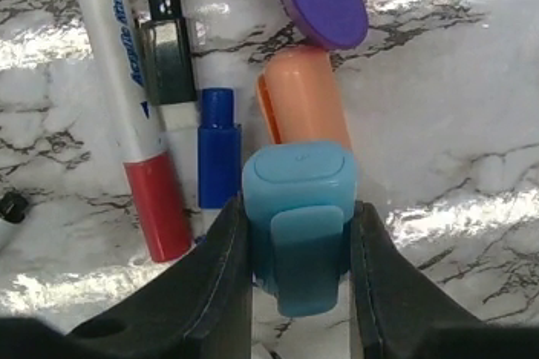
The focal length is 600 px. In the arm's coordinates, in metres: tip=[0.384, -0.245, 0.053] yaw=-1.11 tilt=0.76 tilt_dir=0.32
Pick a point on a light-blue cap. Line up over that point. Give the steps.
Light-blue cap: at (299, 192)
Where the gripper would land: (307, 214)
Offset right in the image ≈ -0.004 m
Offset up in the image ≈ 0.011 m
Image right, in the arm's axes = (cos(yaw), sin(yaw)) = (cos(-1.11), sin(-1.11)) = (0.445, -0.896)
Image up, in the arm's axes = (-sin(yaw), cos(yaw)) = (0.896, 0.445)
Move = offset right · image right + offset up · image up = -0.004 · (0.445, -0.896) + 0.011 · (0.896, 0.445) = (0.008, 0.008) m
Target = tip + move = (0.384, -0.245) + (0.008, 0.008) = (0.392, -0.237) m
Distance to move = √(0.008² + 0.008²) = 0.011 m
Lined up before the move (within 0.02 m)? 0.011 < 0.02, so yes
